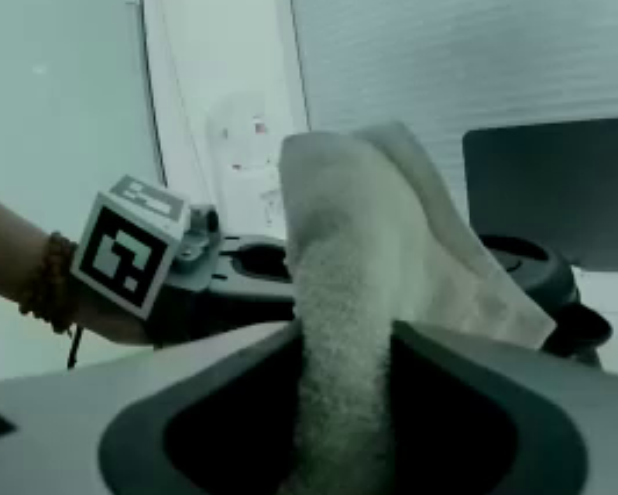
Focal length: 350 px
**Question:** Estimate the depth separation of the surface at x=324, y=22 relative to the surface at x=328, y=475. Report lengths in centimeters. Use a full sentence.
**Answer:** The range offset of the surface at x=324, y=22 beyond the surface at x=328, y=475 is 56 cm.

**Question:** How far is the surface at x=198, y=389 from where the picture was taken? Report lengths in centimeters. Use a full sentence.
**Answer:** The z-distance from the camera to the surface at x=198, y=389 is 7 cm.

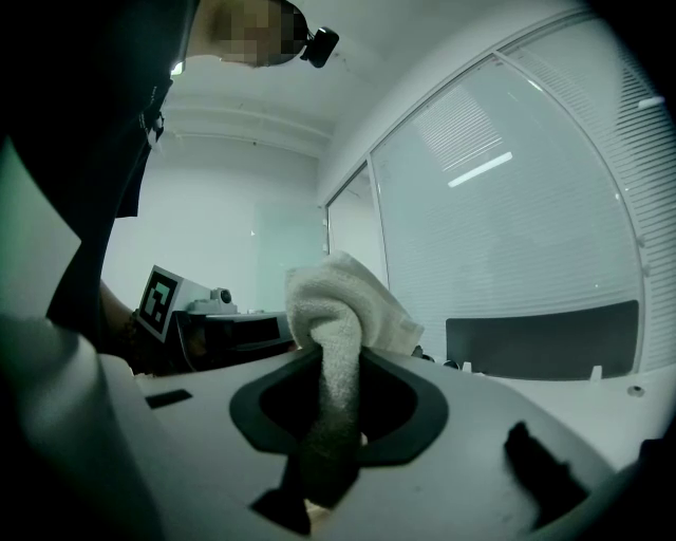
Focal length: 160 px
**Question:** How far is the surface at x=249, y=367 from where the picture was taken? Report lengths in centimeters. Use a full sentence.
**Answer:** The z-distance from the camera to the surface at x=249, y=367 is 7 cm.

